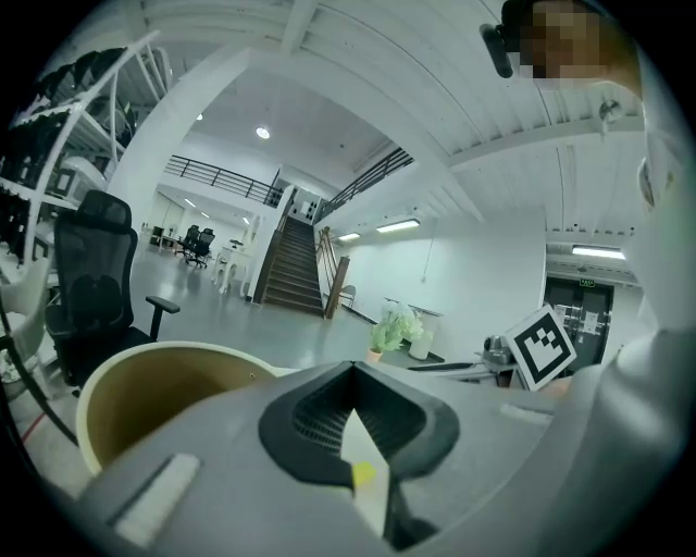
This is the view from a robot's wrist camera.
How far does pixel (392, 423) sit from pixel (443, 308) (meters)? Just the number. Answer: 2.91
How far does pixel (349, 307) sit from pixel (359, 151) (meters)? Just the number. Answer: 5.29
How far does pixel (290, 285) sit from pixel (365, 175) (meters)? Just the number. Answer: 3.19
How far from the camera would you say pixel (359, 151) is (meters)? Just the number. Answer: 4.86
